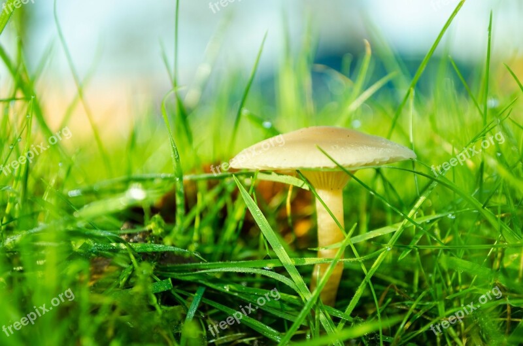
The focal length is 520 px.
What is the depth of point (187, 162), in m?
0.201
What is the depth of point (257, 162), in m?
0.132
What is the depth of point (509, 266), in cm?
13.4
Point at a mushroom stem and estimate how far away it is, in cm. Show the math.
Location: (327, 227)
Opposite edges: (327, 304), (329, 172)
Apparent size = √((329 − 327)² + (304 − 172)²) = 132 px
Real size ≈ 3.9 cm
Distance = focal length × real size / apparent size = 520 × 3.9 / 132 = 15.4 cm
